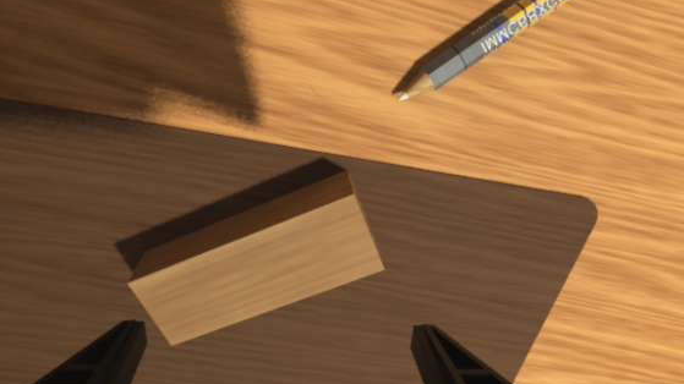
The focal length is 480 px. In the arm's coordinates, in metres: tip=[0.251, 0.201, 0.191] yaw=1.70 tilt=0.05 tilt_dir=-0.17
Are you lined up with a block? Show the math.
Block: pixel (257, 261)
Where the gripper would land: (286, 175)
Error right in the picture ≈ -0.011 m
Error up in the picture ≈ -0.027 m
Picture right, in the arm's axes = (cos(yaw), sin(yaw)) = (cos(1.70), sin(1.70)) = (-0.129, 0.992)
Picture up, in the arm's axes = (-sin(yaw), cos(yaw)) = (-0.992, -0.129)
Move = error right × picture right + error up × picture up = -0.011 × (-0.129, 0.992) + (-0.027) × (-0.992, -0.129) = (0.028, -0.007) m
Target = tip + move = (0.251, 0.201) + (0.028, -0.007) = (0.279, 0.194) m
Length of the move = √(0.028² + (-0.007)²) = 0.029 m
Lined up (within 0.02 m)? 0.029 ≥ 0.02, so no
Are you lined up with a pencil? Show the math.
Pencil: pixel (518, 17)
Where the gripper would land: (286, 175)
Error right in the picture ≈ 0.082 m
Error up in the picture ≈ 0.065 m
Picture right, in the arm's axes = (cos(yaw), sin(yaw)) = (cos(1.70), sin(1.70)) = (-0.129, 0.992)
Picture up, in the arm's axes = (-sin(yaw), cos(yaw)) = (-0.992, -0.129)
Move = error right × picture right + error up × picture up = 0.082 × (-0.129, 0.992) + 0.065 × (-0.992, -0.129) = (-0.075, 0.073) m
Target = tip + move = (0.251, 0.201) + (-0.075, 0.073) = (0.176, 0.274) m
Length of the move = √((-0.075)² + 0.073²) = 0.105 m
Lined up (within 0.02 m)? 0.105 ≥ 0.02, so no
